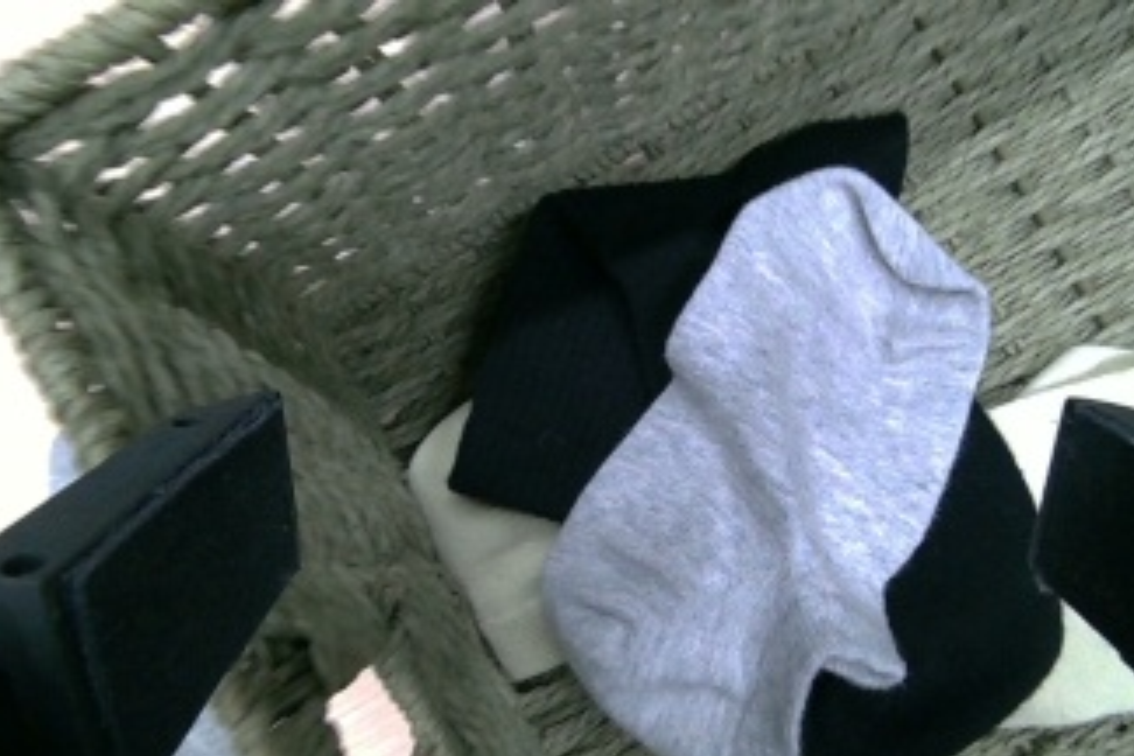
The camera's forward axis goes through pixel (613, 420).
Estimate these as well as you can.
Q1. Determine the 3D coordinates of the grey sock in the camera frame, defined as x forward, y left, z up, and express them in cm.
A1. [16.2, -2.9, -2.1]

